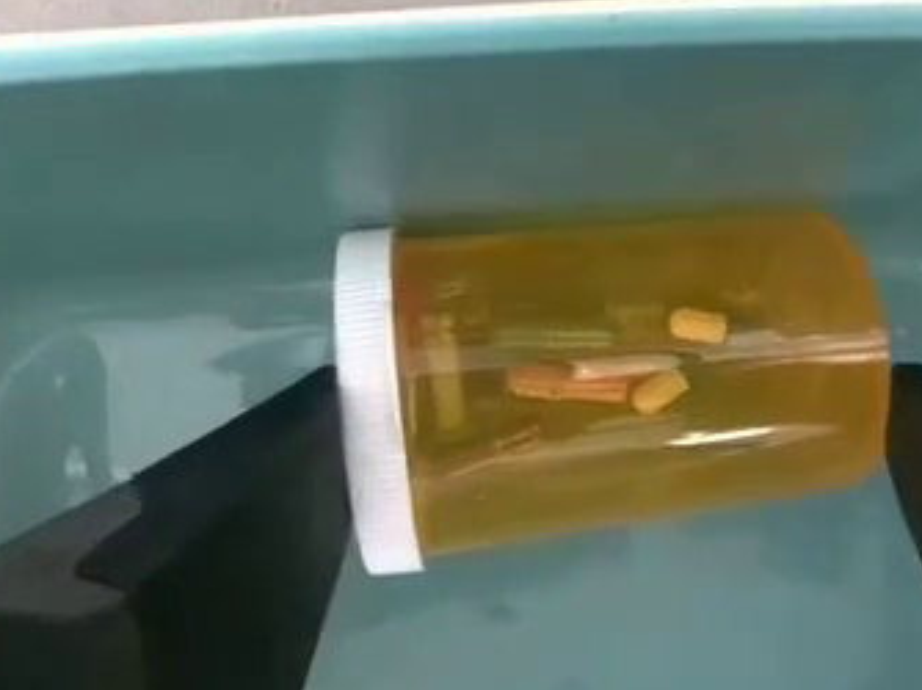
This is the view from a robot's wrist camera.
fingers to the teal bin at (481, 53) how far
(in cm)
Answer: About 5.7 centimeters straight-line.
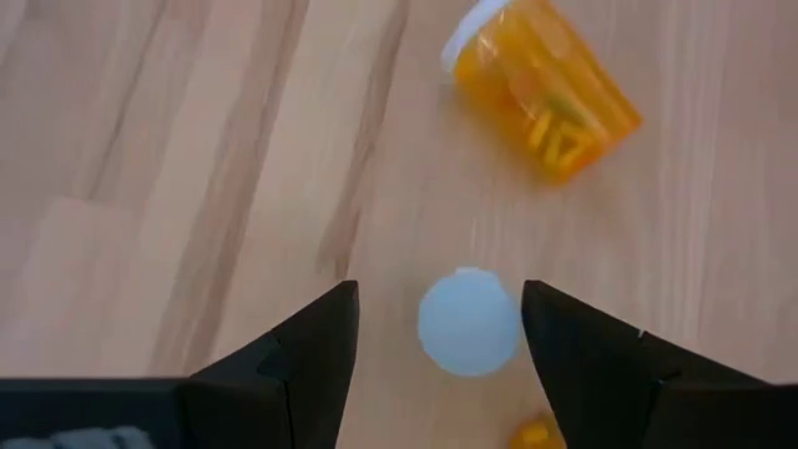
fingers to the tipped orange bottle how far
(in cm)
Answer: About 8.6 centimeters straight-line.
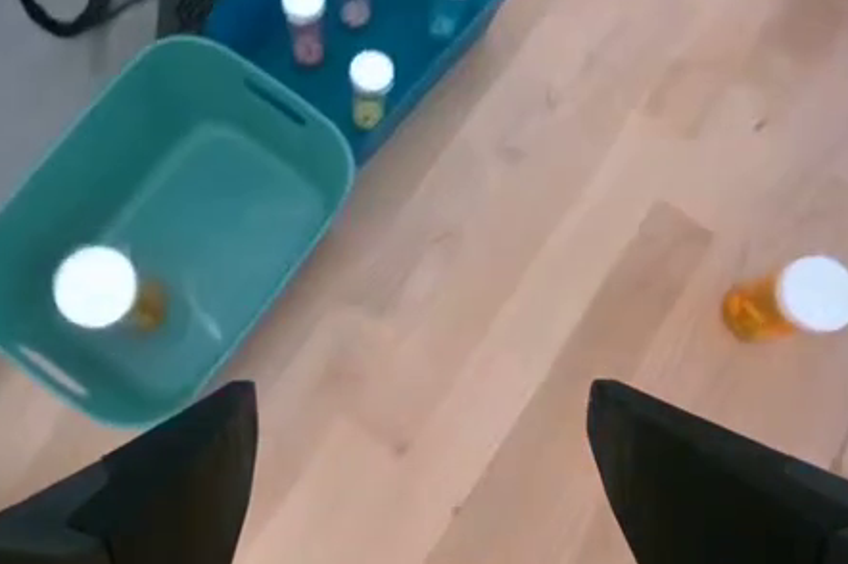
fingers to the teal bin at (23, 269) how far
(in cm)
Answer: About 33.4 centimeters straight-line.
